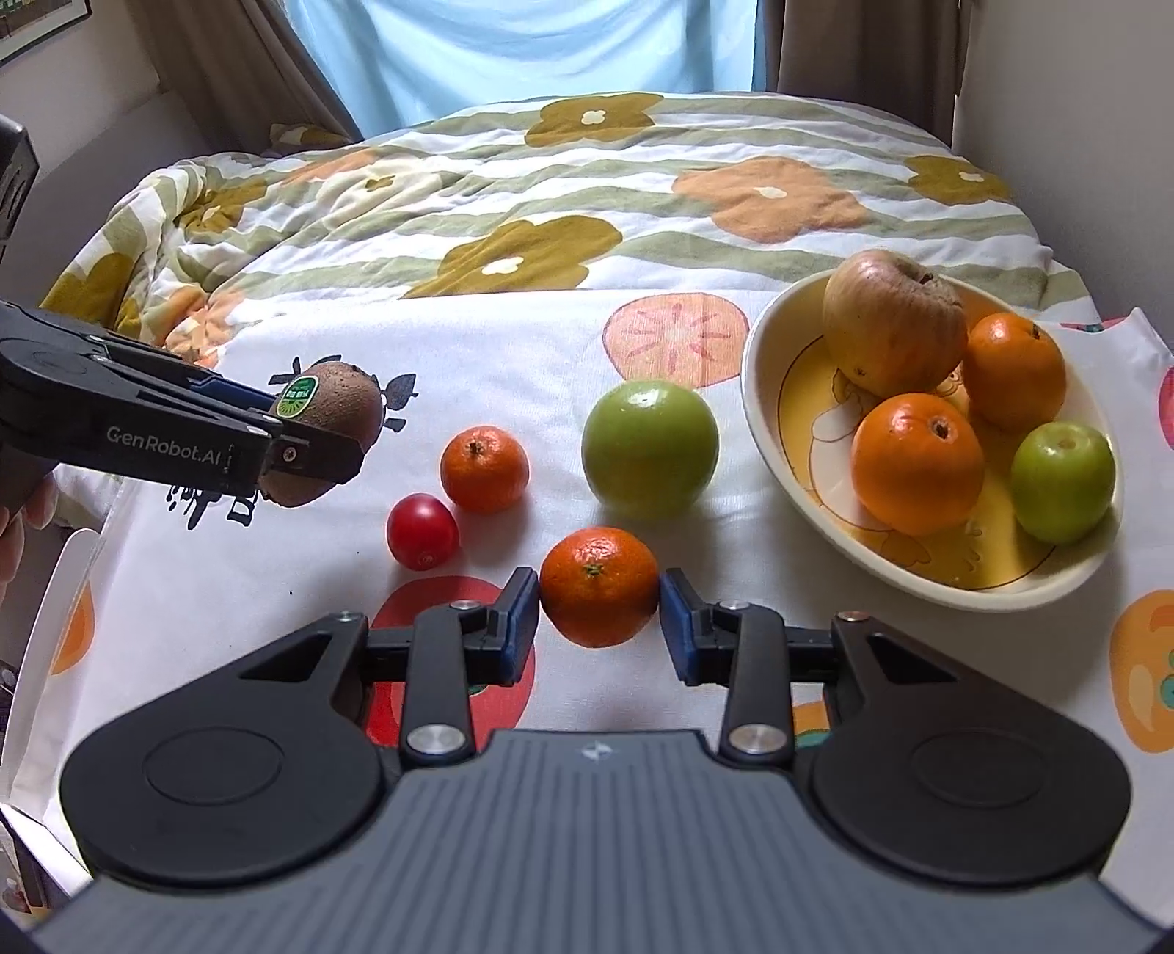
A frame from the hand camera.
**To bring the kiwi to the middle of the view, should the image content be dragged right or left?**
right

**If the green apple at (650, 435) were pushed toward the right edge of the photo, would it get horizontally farther from the kiwi?**
yes

**Should the camera swing right or left to bring the bowl at (805, 412) toward the centre of the view?**
right

